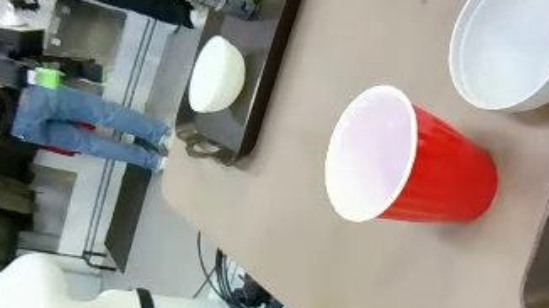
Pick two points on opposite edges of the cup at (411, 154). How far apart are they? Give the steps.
Actual size ≈ 12.4 cm
Endpoints: (327, 154), (487, 154)
Apparent size = 487 − 327 = 160 px
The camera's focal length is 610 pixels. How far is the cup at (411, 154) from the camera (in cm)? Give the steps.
Distance = focal length × actual size ÷ apparent size = 610 × 12.4 ÷ 160 = 47.3 cm
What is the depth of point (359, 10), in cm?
66.7
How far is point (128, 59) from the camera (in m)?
4.153
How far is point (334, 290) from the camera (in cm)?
60.7
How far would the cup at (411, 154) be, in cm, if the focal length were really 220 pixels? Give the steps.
Distance = focal length × actual size ÷ apparent size = 220 × 12.4 ÷ 160 = 17.1 cm
